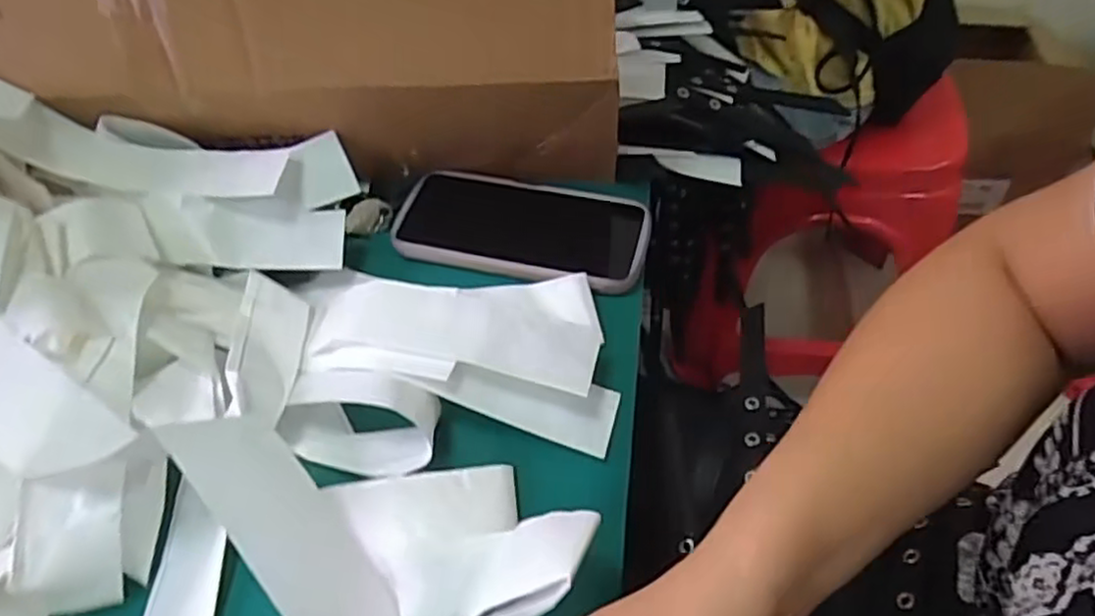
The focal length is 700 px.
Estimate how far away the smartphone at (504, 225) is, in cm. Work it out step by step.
Edges: (400, 207), (647, 252)
True size parallel to the image plane ≈ 17.3 cm
Size in the image = √((647 − 400)² + (252 − 207)²) = 251 px
Depth = focal length × true size ÷ size in the image = 700 × 17.3 ÷ 251 = 48.2 cm
